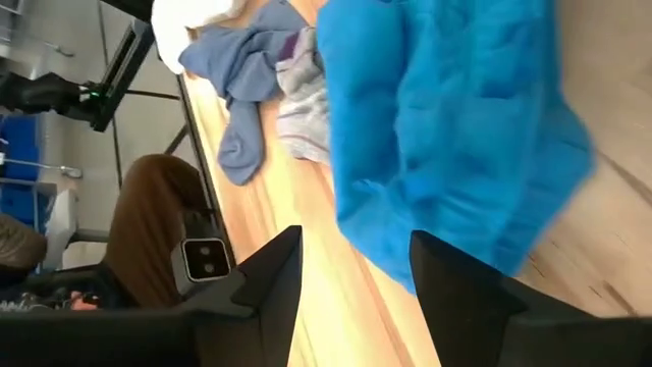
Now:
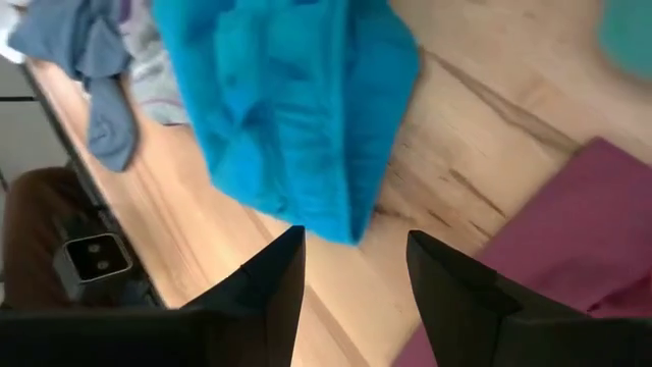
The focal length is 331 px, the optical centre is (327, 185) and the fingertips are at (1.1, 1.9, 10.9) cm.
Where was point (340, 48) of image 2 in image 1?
[531, 152]
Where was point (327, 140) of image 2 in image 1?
[486, 230]
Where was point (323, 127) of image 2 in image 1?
[487, 219]
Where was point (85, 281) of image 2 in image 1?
[194, 280]
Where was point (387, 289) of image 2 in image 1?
out of view
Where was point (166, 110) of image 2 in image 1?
[304, 147]
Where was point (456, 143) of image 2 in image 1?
[619, 255]
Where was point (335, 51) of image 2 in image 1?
[526, 154]
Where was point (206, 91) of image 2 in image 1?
[358, 147]
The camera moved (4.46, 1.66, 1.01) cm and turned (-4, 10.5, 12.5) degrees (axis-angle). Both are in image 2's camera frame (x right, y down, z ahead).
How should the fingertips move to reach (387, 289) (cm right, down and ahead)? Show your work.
Same point in image 1: out of view, so can't triangulate
Depth by eye ≈ 19.3 cm
Right of the camera = (x - centre x) * depth / focal length = (387 - 327) * 19.3 / 331 = 3.5 cm
Down from the camera = (y - centre y) * depth / focal length = (289 - 185) * 19.3 / 331 = 6.1 cm
From the fingertips = (right, down, depth) - fingertips = (3.5, 6.1, 19.3) - (1.1, 1.9, 10.9) = (2.4, 4.2, 8.4) cm
Between the fingers? no
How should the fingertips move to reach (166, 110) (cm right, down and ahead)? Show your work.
Same point in image 1: (304, 147)
Lens distortion: small
Corrected for the turn = (304, 147) rotated by (4, -10.5, -12.5) degrees = (231, 135)
Disparity in x = 231 - 166 = 65 px
Pixels from centre = 231 - 327 = -96 px
Depth = (focal length * move right - pixels from centre * move ahead) / disparity = (331 * 4.46 - (-96) * 1.01) / 65 = (1476.26 - (-96.96)) / 65 = 1573.22 / 65 = 24.2 cm
Right of the camera = (x - centre x) * depth / focal length = (166 - 327) * 24.2 / 331 = -11.8 cm
Down from the camera = (y - centre y) * depth / focal length = (110 - 185) * 24.2 / 331 = -5.5 cm
From the fingertips = (right, down, depth) - fingertips = (-11.8, -5.5, 24.2) - (1.1, 1.9, 10.9) = (-12.9, -7.4, 13.3) cm
Between the fingers? no
